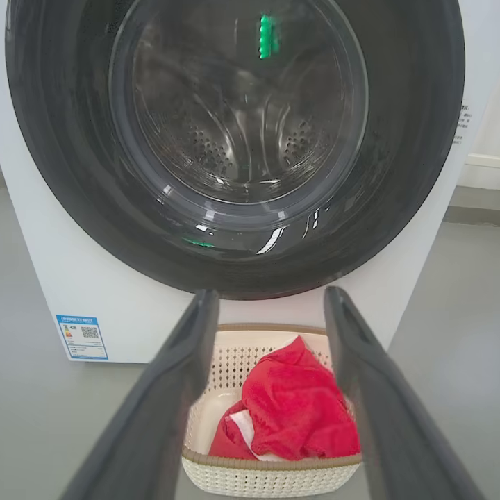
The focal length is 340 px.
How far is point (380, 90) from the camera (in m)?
0.420
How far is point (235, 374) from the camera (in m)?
0.584
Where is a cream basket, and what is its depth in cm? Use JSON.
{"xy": [223, 476], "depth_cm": 44.2}
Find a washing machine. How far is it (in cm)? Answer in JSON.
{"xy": [232, 134], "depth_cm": 47.9}
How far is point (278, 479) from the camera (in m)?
0.445
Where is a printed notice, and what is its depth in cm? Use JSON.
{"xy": [80, 332], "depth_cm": 58.7}
